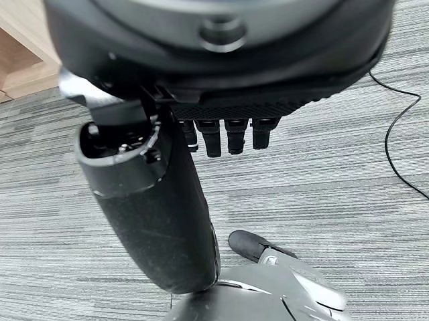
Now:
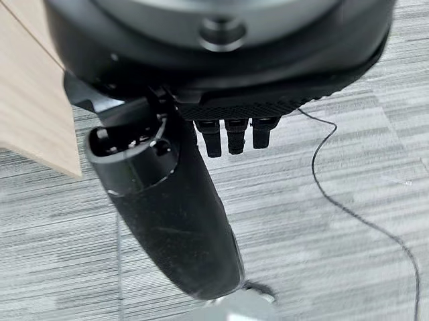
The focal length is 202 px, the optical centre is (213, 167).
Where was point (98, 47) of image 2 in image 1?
on the gripper
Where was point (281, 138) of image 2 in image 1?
[350, 111]
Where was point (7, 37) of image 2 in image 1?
hidden
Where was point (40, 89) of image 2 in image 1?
hidden
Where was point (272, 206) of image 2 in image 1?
[332, 180]
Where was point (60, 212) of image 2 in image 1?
hidden
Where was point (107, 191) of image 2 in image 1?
on the gripper
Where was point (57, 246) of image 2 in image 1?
hidden
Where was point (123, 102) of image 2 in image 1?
on the gripper
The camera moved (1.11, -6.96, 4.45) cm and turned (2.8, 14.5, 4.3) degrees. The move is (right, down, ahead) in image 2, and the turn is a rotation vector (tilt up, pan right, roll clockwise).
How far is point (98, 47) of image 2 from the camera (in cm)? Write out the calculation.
Same point in image 1: it moves with the camera, so can't triangulate
Depth ≈ 4.8 cm
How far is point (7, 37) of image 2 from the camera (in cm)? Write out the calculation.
Same point in image 1: hidden, so can't triangulate
Depth ≈ 51.2 cm
